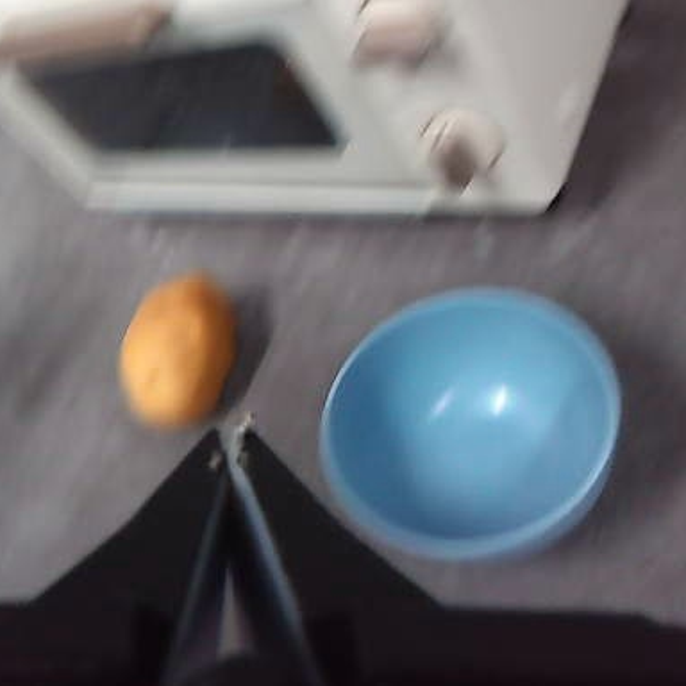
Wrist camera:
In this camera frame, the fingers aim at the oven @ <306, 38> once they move up.
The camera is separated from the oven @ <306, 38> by 37.7 centimeters.
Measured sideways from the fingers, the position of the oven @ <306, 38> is 3.6 centimeters to the right.
